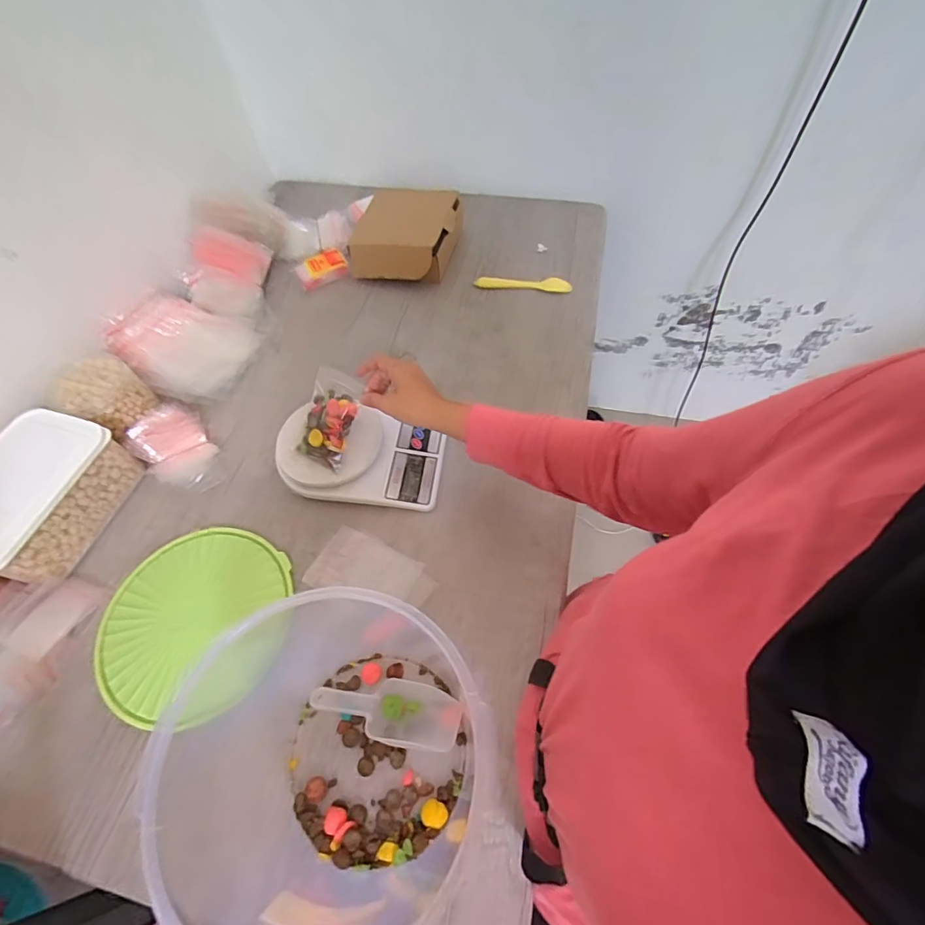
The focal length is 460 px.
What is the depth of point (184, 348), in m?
0.652
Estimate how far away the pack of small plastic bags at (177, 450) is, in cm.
58.5
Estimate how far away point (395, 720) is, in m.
0.417
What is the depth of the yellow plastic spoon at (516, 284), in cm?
73.5
